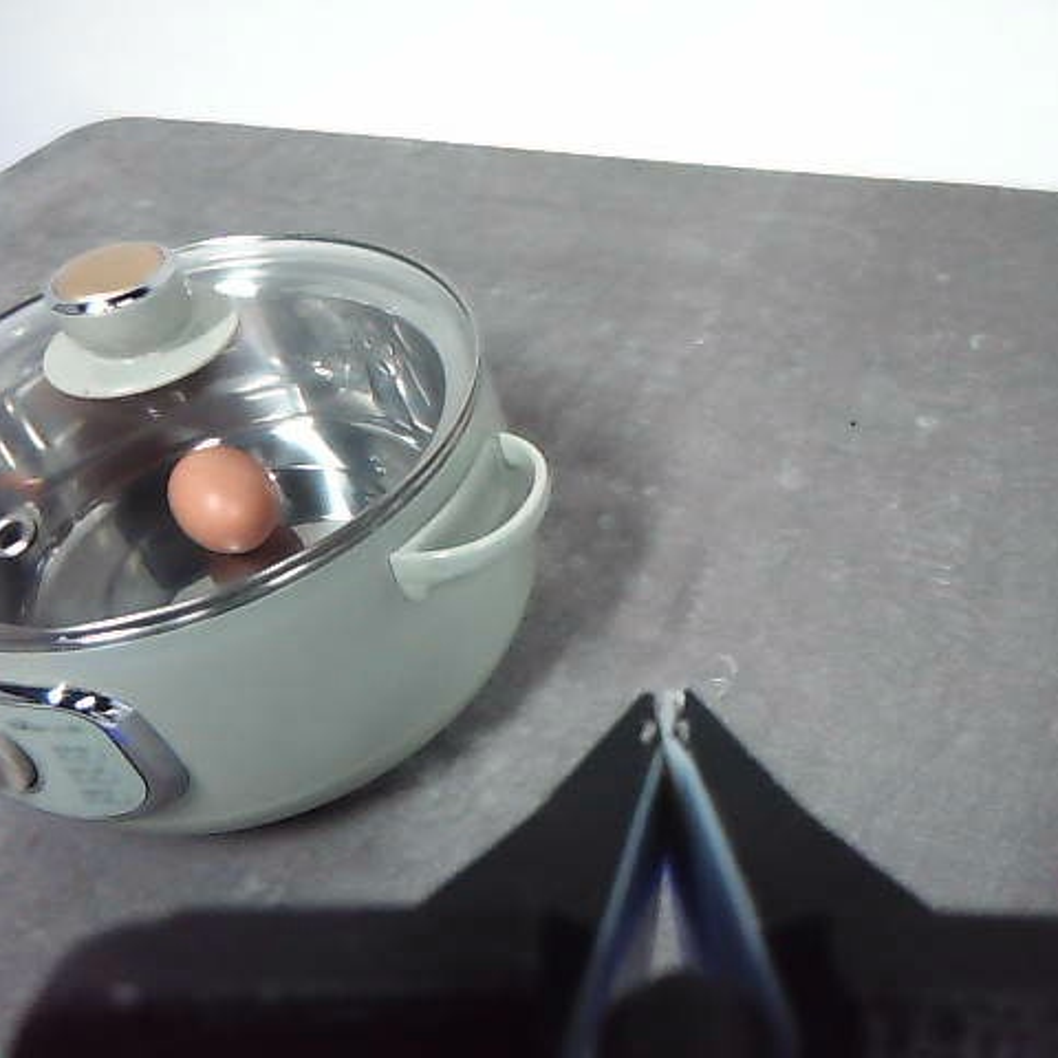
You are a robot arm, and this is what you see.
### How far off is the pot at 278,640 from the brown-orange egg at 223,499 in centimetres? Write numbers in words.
Twelve centimetres

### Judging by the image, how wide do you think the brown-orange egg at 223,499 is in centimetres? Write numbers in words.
Five centimetres

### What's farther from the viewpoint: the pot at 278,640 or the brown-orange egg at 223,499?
The brown-orange egg

